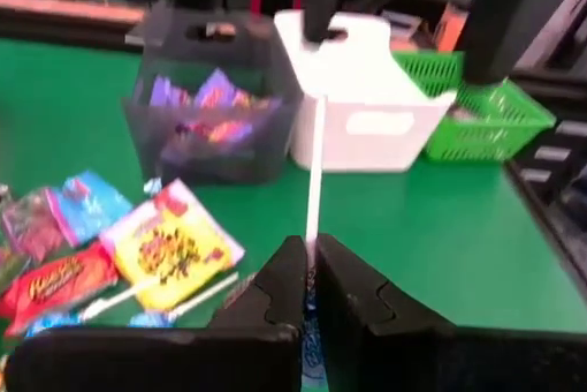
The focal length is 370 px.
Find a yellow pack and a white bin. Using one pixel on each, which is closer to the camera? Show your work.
Yellow pack: pixel (168, 242), depth: about 25.7 cm
White bin: pixel (383, 117), depth: about 30.7 cm
Compare the depths: 25.7 < 30.7
Closer: yellow pack
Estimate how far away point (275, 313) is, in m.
0.062
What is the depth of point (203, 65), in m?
0.439
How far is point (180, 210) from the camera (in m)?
0.272
